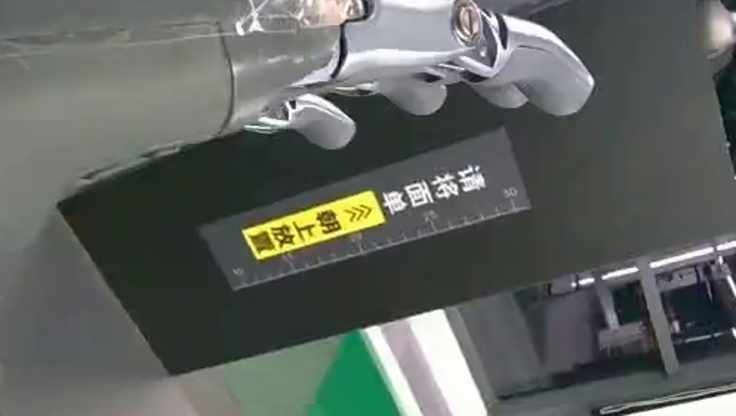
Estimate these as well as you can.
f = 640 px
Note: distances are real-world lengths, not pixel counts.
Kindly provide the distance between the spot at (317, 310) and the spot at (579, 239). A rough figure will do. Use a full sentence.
The estimated distance from the spot at (579, 239) to the spot at (317, 310) is 18cm.

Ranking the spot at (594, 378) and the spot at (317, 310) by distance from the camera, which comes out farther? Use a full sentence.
From the camera's viewpoint, the farther of the spot at (594, 378) and the spot at (317, 310) is the spot at (594, 378).

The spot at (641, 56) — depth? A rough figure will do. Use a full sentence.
The spot at (641, 56) lies at roughly 31cm from the camera.

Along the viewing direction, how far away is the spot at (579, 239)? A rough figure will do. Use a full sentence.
The range from the camera to the spot at (579, 239) is 36cm.

